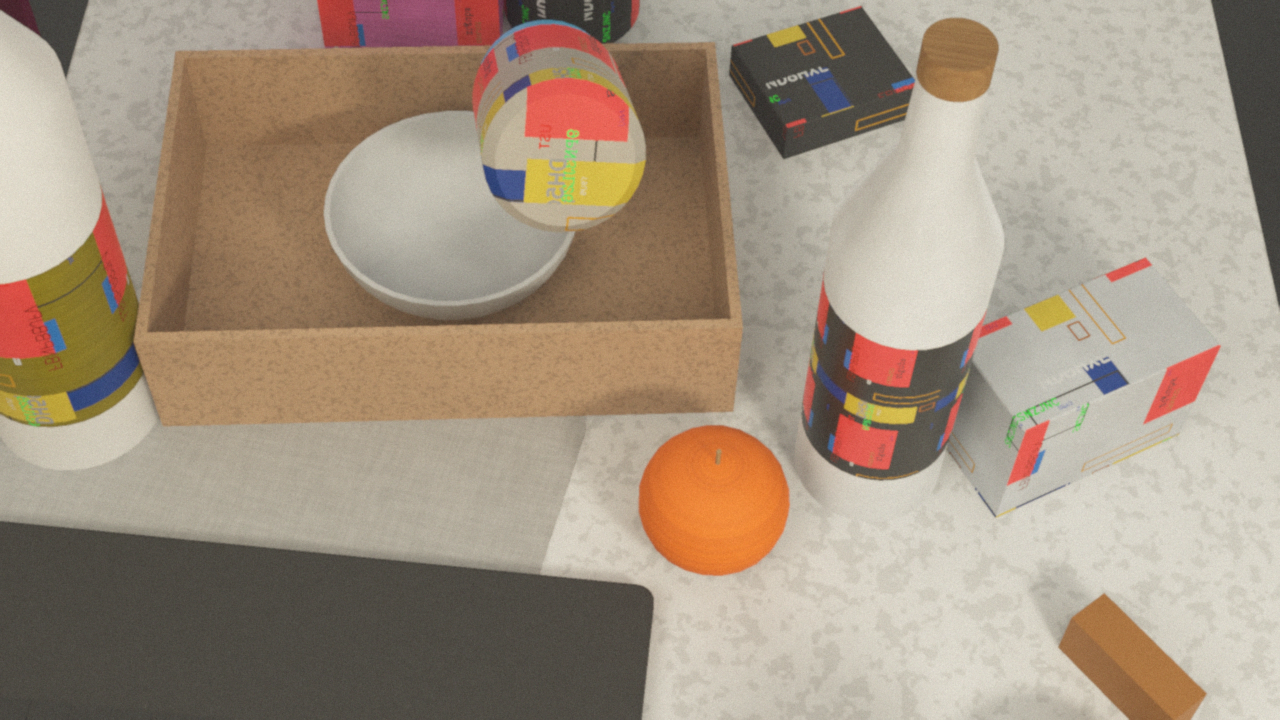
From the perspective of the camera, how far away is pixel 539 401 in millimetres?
960

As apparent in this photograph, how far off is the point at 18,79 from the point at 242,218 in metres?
0.28

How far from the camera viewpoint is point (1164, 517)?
94.6 centimetres

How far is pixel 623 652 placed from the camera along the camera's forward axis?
0.88m

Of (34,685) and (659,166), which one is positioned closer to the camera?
(34,685)

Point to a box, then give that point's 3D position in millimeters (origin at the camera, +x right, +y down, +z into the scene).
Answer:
(1078,385), at (213, 12, 894)

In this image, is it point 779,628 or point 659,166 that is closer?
point 779,628

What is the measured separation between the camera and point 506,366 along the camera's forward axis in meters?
0.93

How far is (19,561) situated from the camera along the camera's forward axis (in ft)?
2.96

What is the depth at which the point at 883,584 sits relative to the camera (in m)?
0.92

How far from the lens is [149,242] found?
939mm

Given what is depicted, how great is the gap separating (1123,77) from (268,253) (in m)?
0.53

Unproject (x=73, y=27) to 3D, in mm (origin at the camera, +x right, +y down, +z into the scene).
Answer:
(-667, -392, 2165)

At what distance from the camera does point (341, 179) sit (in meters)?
1.00

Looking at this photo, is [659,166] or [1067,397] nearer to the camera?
[1067,397]

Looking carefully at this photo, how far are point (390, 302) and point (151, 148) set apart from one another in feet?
0.71

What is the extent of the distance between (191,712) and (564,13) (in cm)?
47.1

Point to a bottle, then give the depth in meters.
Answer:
(904, 295), 0.790 meters

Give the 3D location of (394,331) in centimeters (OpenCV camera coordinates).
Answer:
(-12.1, -1.4, 91.0)
